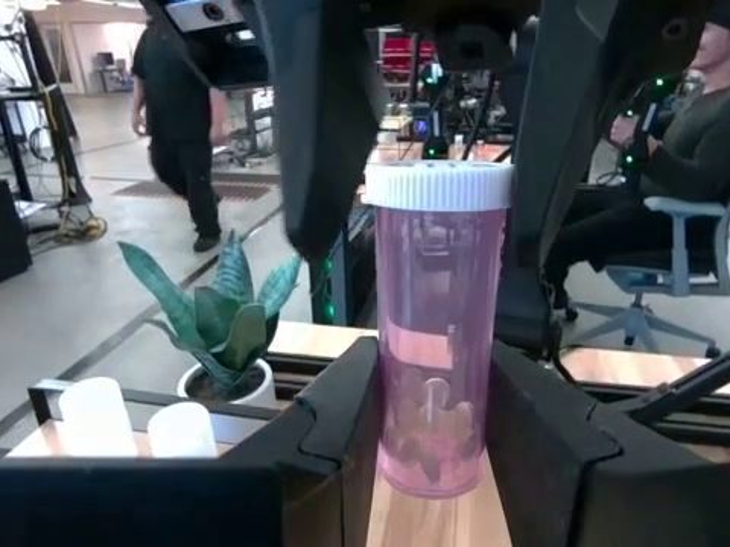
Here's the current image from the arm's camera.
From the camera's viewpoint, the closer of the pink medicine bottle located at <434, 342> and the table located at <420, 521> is the pink medicine bottle.
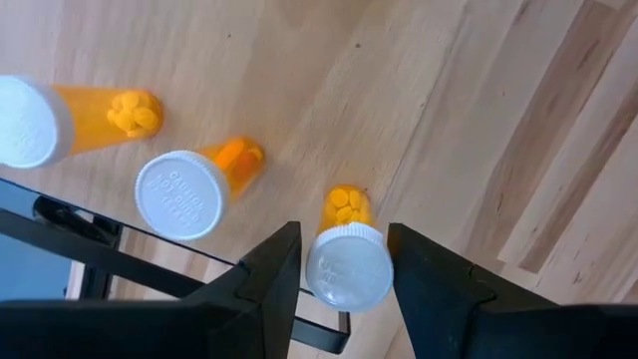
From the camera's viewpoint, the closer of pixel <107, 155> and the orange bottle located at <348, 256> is the orange bottle located at <348, 256>.
